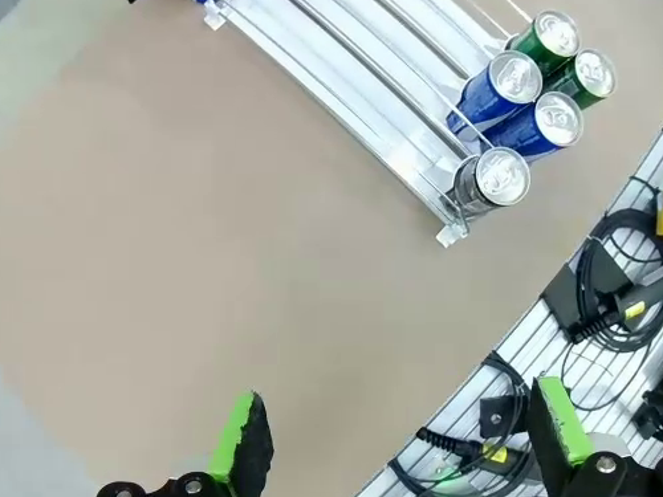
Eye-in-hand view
How far off is the rack at (362,48) from whoever took this picture? Roughly is fine.
about 20in
Pixel (342,168) — depth? Roughly is fine.
about 20in
I want to know how far the rack at (362,48) is from pixel (285,436). Roughly is fine.
about 17in
For this image, determine the depth of pixel (521,298). Roughly is fine.
about 21in
